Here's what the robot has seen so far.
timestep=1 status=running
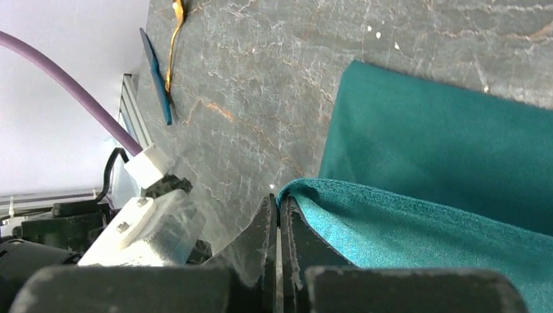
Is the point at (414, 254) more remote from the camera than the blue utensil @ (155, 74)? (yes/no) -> no
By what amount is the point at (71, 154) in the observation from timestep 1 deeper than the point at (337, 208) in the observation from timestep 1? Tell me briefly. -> Just about 51.5 centimetres.
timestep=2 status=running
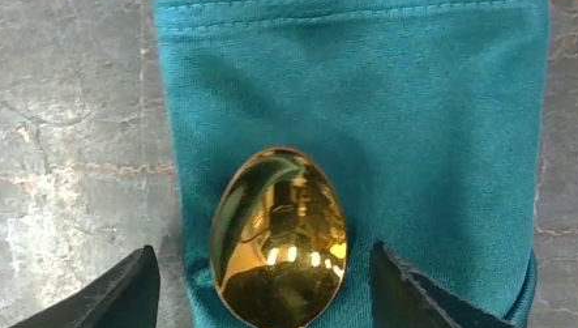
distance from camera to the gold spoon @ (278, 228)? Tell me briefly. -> Its depth is about 13.5 centimetres.
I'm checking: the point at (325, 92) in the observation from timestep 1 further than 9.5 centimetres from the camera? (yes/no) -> yes
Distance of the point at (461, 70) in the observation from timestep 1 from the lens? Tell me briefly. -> 14.4 centimetres from the camera.
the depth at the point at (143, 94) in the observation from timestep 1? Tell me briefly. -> Its depth is about 53.6 centimetres.
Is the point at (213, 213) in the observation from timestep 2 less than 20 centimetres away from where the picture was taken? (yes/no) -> yes
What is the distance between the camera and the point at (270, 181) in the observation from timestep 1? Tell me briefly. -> Around 26.4 centimetres.
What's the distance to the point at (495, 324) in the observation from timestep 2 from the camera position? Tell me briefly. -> Around 9.4 centimetres.
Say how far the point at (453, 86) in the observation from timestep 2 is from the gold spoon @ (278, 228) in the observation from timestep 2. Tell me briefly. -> That's roughly 5.6 centimetres.
